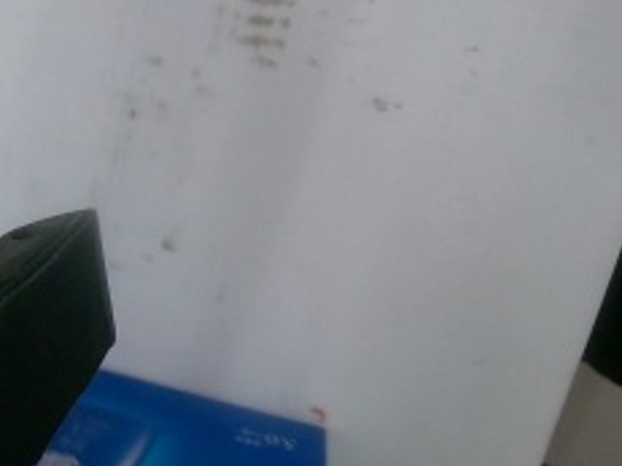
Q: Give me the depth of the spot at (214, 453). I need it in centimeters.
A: 30.3 centimeters
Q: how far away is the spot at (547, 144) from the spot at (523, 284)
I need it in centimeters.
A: 8.4 centimeters
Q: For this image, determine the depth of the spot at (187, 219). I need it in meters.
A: 0.337 meters
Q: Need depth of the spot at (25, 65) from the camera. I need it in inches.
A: 12.6 inches
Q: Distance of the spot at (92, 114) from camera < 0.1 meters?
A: no
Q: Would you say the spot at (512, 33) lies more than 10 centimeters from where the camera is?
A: yes
